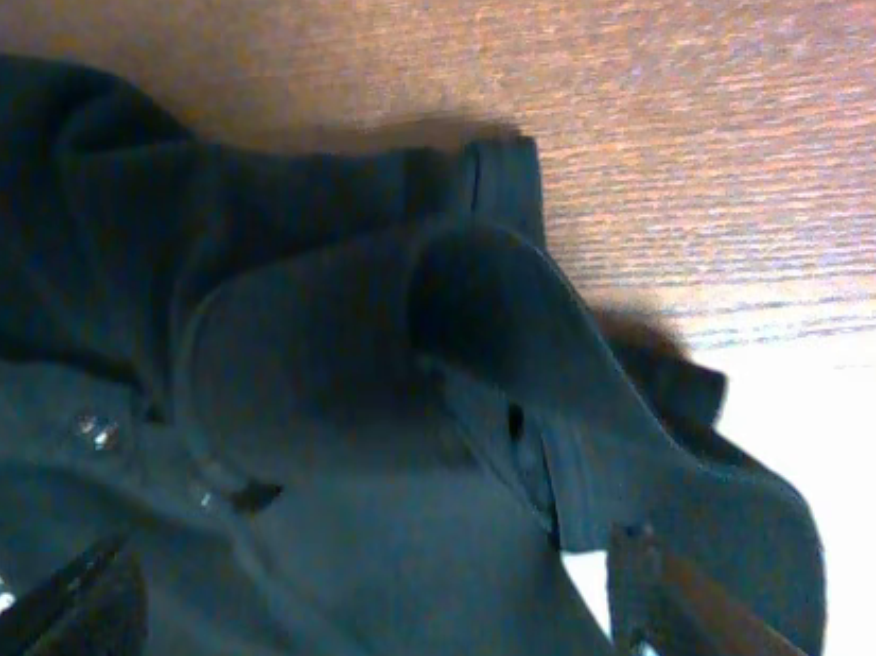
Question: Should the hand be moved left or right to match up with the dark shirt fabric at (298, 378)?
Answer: left

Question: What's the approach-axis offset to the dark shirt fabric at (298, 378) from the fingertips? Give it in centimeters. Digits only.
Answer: 7

